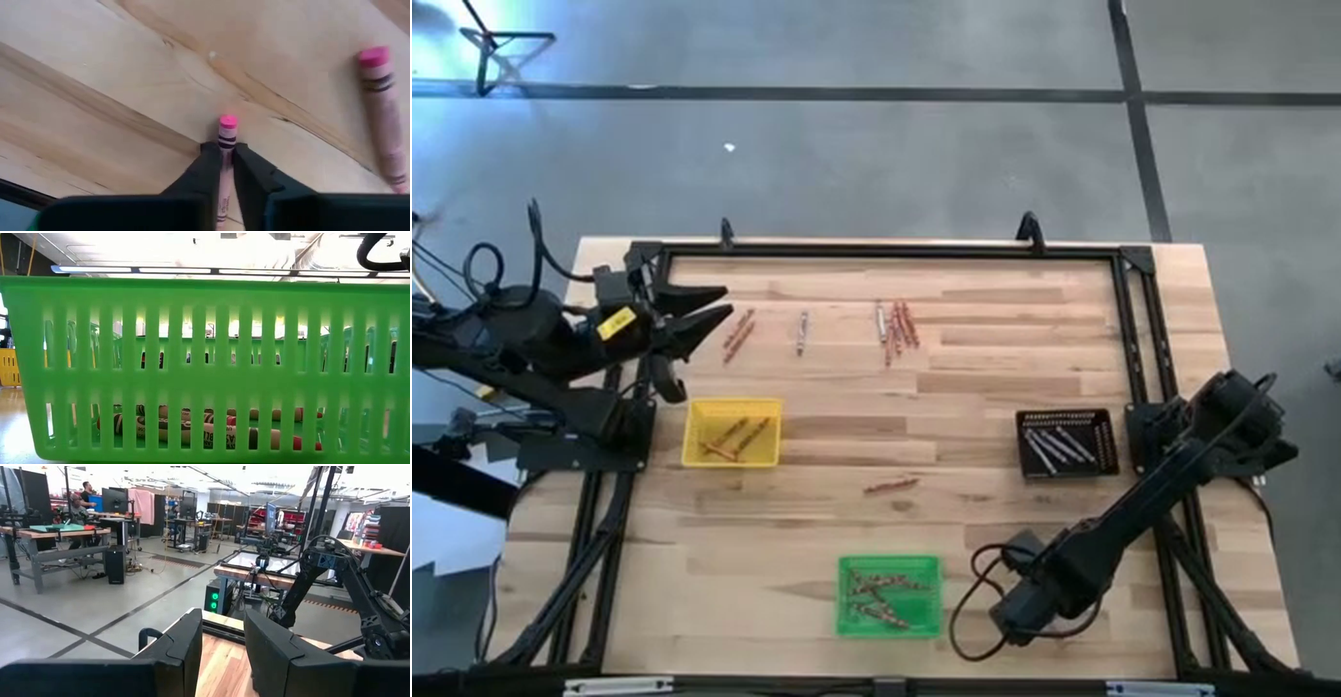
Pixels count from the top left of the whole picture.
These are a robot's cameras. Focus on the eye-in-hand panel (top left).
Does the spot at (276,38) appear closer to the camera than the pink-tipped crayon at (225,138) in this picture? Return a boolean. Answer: True
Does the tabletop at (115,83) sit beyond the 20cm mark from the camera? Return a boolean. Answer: False
